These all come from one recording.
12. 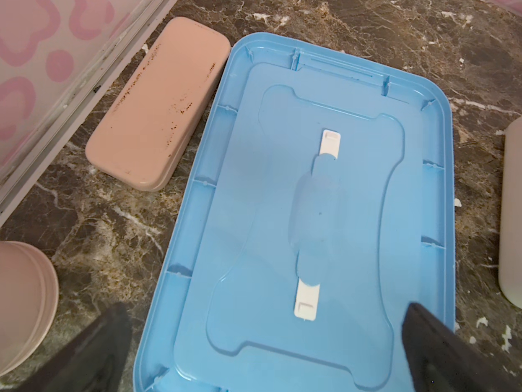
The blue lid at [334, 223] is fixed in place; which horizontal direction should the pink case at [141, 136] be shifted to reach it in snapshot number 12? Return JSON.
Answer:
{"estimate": "right"}
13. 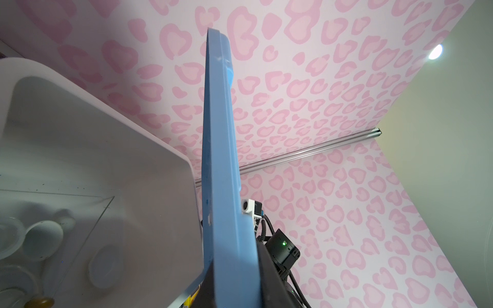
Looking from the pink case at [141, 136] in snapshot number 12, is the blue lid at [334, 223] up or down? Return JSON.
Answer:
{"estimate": "down"}
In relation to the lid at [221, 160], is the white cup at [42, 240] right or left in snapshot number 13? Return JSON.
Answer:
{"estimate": "left"}
